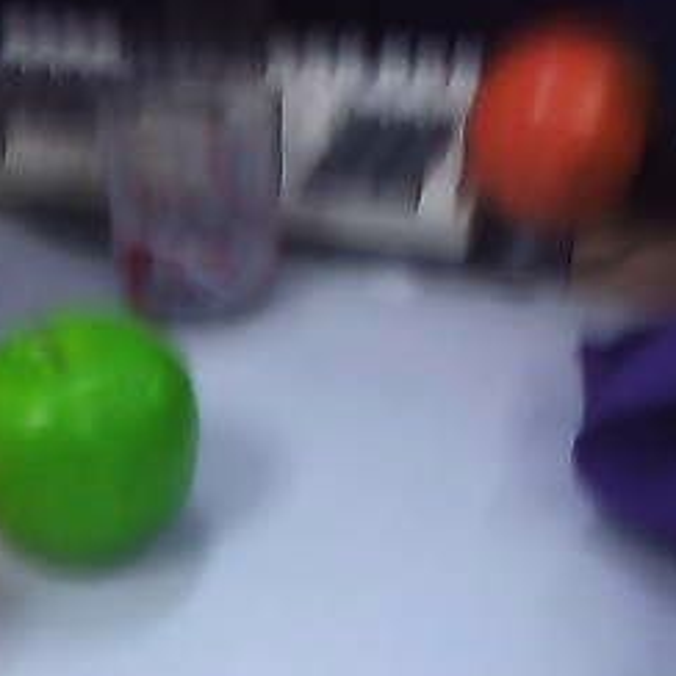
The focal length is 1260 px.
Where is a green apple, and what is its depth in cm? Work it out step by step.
Position in the image: (70, 411)
Endpoints: (26, 328), (137, 551)
Apparent size = √((137 - 26)² + (551 - 328)²) = 249 px
True size ≈ 8.0 cm
Distance from the camera = focal length × true size / apparent size = 1260 × 8.0 / 249 = 40.5 cm
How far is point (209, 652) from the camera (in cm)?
37.6
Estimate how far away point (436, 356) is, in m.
0.524
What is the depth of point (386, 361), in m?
0.521
